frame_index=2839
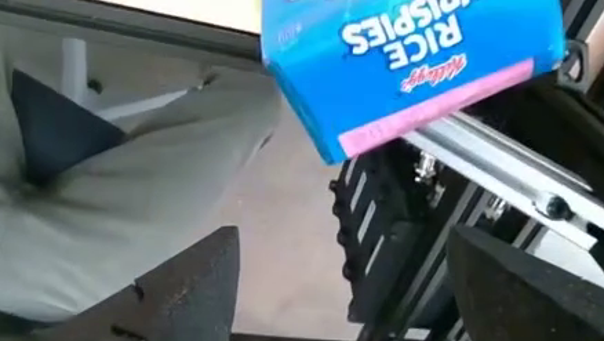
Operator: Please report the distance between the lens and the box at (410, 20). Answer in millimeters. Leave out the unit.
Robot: 103
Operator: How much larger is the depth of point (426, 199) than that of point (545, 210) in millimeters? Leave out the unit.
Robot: 149
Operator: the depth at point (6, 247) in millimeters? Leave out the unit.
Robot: 562
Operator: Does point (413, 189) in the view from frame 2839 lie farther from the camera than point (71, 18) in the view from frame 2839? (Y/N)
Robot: Y
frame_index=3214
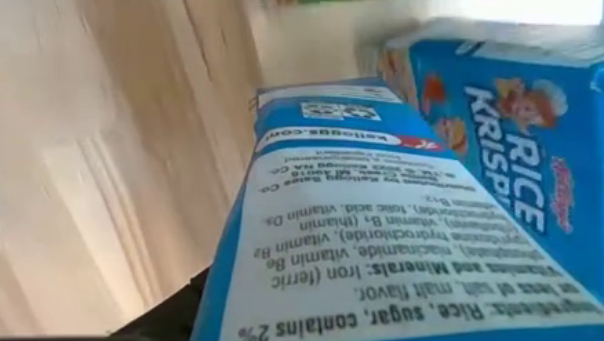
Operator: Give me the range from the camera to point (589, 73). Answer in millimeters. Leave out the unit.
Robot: 93
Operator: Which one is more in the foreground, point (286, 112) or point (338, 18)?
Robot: point (286, 112)
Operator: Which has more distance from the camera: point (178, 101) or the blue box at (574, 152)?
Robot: point (178, 101)
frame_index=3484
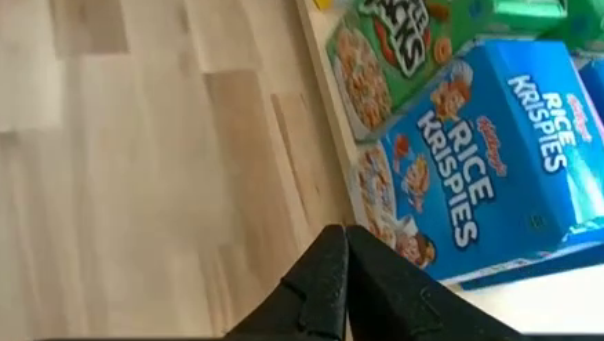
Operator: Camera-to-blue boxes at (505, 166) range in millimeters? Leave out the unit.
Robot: 153
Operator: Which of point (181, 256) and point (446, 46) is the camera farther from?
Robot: point (181, 256)
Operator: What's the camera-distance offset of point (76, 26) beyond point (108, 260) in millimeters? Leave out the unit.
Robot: 48
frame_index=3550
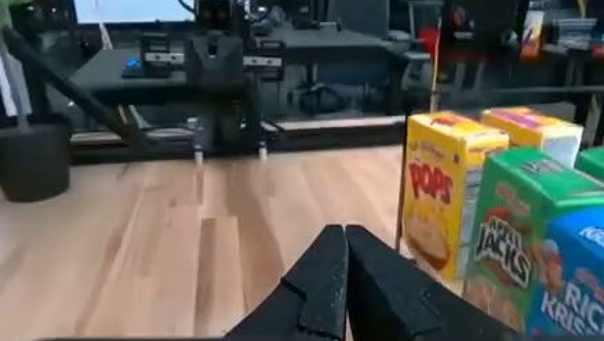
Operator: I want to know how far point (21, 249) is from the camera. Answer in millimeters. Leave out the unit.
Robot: 500
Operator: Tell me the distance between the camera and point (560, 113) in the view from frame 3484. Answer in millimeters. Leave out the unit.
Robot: 148
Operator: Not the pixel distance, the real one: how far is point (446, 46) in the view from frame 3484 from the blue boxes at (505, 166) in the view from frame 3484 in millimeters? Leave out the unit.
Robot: 64
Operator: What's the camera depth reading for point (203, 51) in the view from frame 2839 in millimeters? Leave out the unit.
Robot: 231
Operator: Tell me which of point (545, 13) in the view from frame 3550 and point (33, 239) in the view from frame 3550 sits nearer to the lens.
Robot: point (33, 239) in the view from frame 3550
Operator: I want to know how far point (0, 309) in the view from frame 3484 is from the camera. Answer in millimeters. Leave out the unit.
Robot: 218
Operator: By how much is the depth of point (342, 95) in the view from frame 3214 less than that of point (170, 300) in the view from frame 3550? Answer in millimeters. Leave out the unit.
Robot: 299
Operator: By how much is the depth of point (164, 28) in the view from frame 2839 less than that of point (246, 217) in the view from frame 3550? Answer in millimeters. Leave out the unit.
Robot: 347
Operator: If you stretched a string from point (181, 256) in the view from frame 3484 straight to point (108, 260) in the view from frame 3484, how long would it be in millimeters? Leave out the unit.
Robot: 39
